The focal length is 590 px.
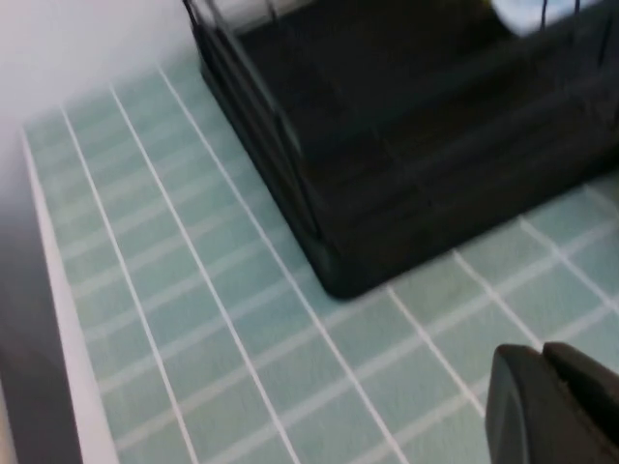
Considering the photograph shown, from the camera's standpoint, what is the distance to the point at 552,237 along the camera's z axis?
36.7cm

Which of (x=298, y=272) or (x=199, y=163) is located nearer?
(x=298, y=272)

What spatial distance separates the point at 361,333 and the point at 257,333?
0.065 metres

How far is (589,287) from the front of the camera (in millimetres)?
340

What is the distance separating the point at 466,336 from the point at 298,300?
0.106 meters

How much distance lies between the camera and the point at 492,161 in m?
0.394

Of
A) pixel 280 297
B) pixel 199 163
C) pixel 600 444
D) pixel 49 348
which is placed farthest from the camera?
pixel 49 348

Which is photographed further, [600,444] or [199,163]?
[199,163]

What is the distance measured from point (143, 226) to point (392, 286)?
196mm

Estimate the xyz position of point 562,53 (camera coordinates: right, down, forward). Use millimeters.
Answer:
(191, -140, 452)

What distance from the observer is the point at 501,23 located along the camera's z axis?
49.7 centimetres

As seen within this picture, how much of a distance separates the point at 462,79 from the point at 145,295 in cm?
24.9

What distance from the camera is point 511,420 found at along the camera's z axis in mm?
101

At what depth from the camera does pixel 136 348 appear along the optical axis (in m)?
0.376

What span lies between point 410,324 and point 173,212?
20.4cm

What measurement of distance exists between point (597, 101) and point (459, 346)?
20.6cm

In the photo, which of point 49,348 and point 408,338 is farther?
point 49,348

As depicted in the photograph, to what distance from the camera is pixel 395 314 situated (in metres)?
0.355

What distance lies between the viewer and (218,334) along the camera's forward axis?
371 mm

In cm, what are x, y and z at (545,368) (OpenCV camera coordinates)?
(4.0, 2.2, 10.1)

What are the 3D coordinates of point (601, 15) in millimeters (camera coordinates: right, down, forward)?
(155, -119, 318)

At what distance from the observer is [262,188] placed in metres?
0.446

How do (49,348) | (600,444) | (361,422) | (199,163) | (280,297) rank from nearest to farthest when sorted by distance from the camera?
(600,444), (361,422), (280,297), (199,163), (49,348)
